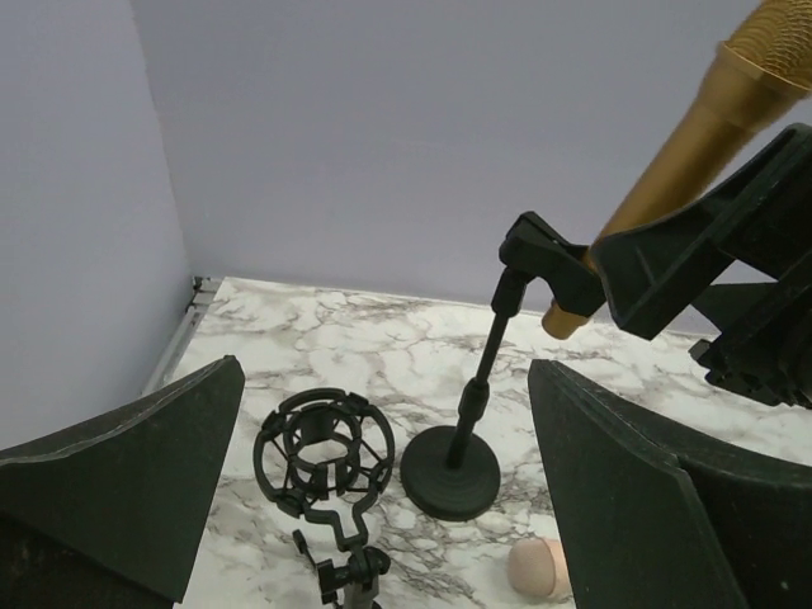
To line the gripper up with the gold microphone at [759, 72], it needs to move 16.9 cm to the right.
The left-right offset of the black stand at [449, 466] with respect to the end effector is 4.9 cm to the right.
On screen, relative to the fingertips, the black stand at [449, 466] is lower.
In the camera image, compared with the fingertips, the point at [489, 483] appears lower.
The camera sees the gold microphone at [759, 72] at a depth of 22.8 cm.
